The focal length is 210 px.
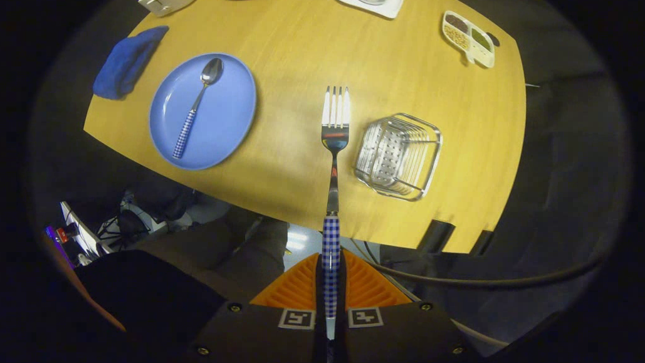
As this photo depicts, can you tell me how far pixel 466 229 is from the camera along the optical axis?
13.84 inches

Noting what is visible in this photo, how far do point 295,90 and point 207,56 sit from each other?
183 millimetres

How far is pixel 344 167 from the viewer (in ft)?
1.054

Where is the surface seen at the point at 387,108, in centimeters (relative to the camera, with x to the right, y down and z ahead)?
(10.7, -13.7, 30.7)

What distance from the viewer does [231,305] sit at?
0.218 feet

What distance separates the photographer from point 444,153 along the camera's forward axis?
0.323m

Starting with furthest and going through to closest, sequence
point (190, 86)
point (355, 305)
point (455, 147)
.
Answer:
1. point (455, 147)
2. point (190, 86)
3. point (355, 305)

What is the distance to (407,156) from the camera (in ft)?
1.038

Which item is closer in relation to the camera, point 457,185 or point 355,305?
point 355,305

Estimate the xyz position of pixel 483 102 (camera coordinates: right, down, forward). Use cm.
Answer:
(34.3, -19.2, 30.7)

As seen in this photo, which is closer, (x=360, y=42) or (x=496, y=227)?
(x=360, y=42)

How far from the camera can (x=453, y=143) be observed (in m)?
0.321

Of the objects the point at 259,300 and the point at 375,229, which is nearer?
the point at 259,300

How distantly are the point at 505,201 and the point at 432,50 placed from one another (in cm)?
43.0

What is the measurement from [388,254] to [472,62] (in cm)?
137.0

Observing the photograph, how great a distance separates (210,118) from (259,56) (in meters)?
0.145

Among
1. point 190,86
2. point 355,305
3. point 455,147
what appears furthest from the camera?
point 455,147

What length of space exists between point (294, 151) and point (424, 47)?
348 millimetres

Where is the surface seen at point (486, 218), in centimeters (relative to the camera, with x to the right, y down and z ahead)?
(37.1, 10.1, 35.1)

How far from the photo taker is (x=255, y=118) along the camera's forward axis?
11.80 inches

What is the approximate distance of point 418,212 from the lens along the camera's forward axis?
340mm

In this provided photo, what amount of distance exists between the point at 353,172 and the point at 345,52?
0.238 m

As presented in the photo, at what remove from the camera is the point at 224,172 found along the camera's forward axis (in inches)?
12.33
